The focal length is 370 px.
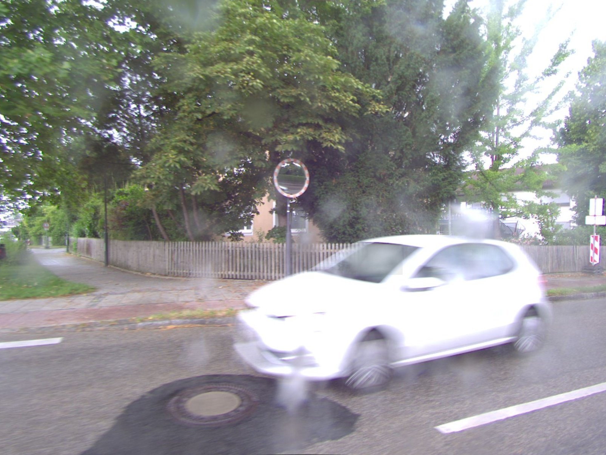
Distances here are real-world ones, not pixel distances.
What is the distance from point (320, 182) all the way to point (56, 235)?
49940 millimetres

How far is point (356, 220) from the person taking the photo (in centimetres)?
1035

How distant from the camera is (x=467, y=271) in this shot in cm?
467

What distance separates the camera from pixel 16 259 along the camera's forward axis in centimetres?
1588

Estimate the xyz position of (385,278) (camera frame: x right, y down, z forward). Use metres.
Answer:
(0.92, 0.55, 4.15)

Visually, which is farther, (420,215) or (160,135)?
(420,215)

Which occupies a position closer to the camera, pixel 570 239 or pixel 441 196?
pixel 441 196

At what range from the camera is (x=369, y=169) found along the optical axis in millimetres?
10767

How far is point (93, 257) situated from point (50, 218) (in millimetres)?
41216

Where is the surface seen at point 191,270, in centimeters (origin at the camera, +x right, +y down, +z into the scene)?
(-319, 119, 1065)

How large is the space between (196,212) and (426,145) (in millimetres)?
7783

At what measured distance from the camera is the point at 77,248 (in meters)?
21.3

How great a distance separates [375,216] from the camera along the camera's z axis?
34.3 ft

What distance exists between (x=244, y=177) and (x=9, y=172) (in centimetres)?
830

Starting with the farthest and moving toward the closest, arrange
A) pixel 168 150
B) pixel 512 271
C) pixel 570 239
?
pixel 570 239 > pixel 168 150 > pixel 512 271

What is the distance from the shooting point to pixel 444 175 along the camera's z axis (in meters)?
10.4

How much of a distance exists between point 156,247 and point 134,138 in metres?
3.45

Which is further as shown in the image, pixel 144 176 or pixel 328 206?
pixel 328 206

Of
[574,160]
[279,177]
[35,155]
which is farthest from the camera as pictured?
[574,160]

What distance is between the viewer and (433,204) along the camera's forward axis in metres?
10.8

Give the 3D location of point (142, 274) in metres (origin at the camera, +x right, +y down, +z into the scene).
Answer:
(-4.83, 1.36, 11.24)

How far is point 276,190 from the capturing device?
9.61 metres

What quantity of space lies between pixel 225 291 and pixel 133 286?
2.47m
